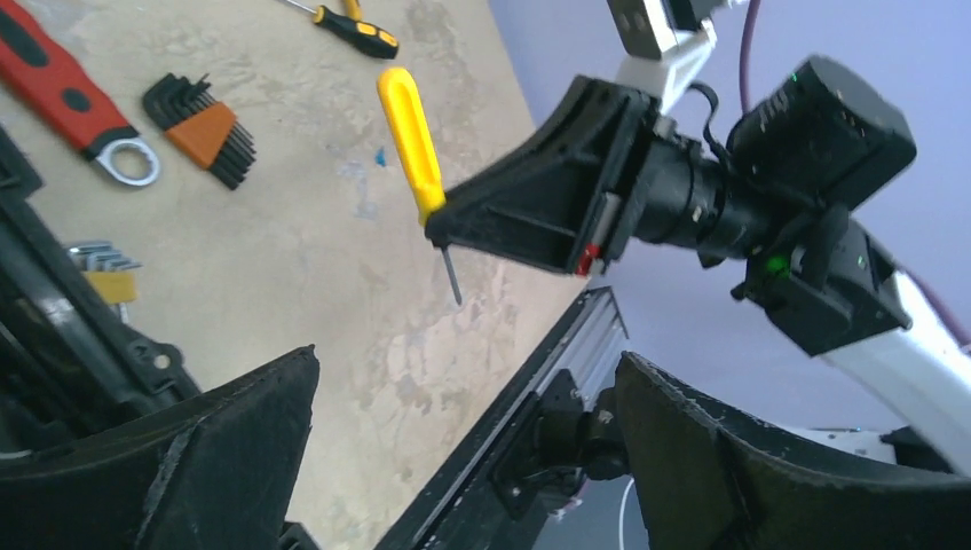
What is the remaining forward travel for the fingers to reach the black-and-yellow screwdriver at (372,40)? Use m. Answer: ~0.39 m
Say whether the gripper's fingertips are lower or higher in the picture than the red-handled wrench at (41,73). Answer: lower
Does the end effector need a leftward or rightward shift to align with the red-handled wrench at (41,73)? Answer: left
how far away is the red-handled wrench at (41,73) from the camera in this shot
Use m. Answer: ~0.27 m
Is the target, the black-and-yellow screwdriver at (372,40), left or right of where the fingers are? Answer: left
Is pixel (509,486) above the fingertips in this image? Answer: no
